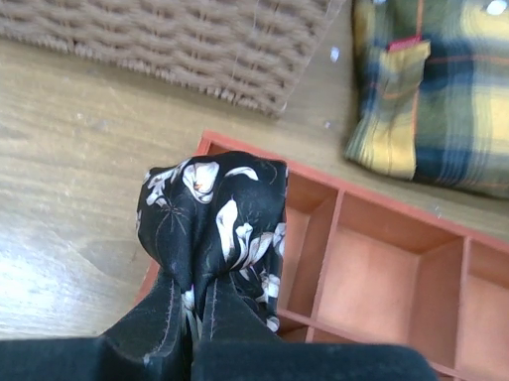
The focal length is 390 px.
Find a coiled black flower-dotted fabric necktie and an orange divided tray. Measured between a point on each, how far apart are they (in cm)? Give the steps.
Coiled black flower-dotted fabric necktie: pixel (209, 216), depth ≈ 12.3 cm
Orange divided tray: pixel (379, 270), depth ≈ 26.6 cm
Gap across the image ≈ 12.0 cm
Depth gap = 26.6 - 12.3 = 14.3 cm
Total distance = √(gap across the image² + depth gap²) = √(12.0² + 14.3²) = 18.7 cm
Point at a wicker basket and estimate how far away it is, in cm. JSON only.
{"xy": [236, 40], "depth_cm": 24.5}
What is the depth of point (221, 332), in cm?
8.1
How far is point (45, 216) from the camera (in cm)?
24.6
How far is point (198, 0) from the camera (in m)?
0.225
